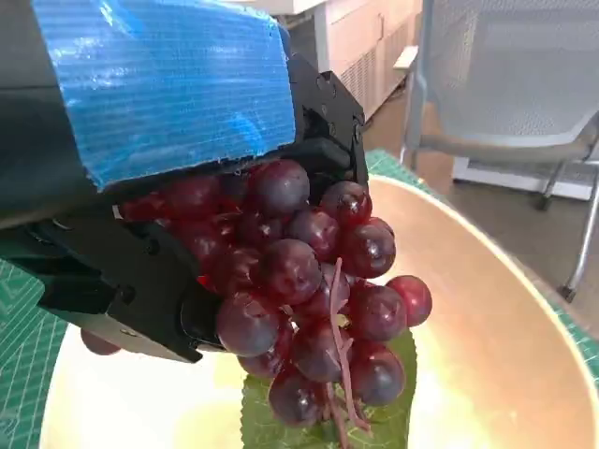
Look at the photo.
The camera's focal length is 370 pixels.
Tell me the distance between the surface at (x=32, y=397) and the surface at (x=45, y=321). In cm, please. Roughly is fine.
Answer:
The distance from the surface at (x=32, y=397) to the surface at (x=45, y=321) is 7 cm.
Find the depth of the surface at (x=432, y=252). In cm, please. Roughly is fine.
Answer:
Looking through the camera, the surface at (x=432, y=252) is about 25 cm away.
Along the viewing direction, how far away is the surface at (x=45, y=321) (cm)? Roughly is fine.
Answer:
The estimated depth of the surface at (x=45, y=321) from the camera is 28 cm.
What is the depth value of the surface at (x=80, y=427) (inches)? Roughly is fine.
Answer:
The surface at (x=80, y=427) lies at roughly 6 in from the camera.
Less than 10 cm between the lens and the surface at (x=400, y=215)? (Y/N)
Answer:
N
